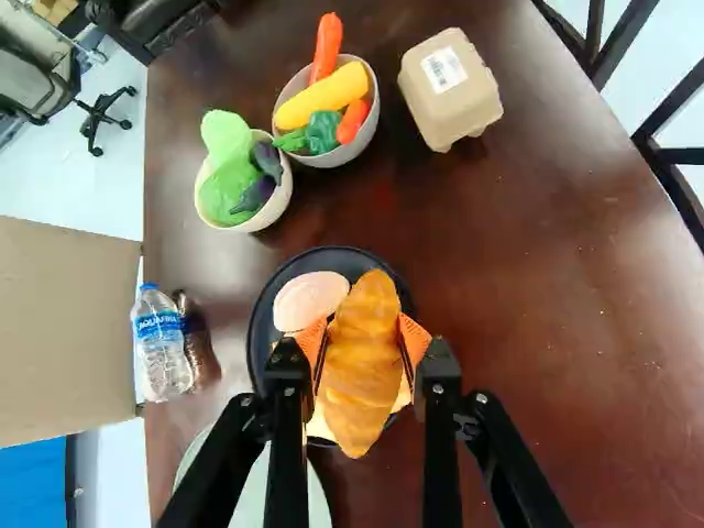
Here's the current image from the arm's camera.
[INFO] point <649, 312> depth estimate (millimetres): 257
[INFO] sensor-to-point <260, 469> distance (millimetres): 351
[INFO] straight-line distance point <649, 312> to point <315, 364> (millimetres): 335
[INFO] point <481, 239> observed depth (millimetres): 327
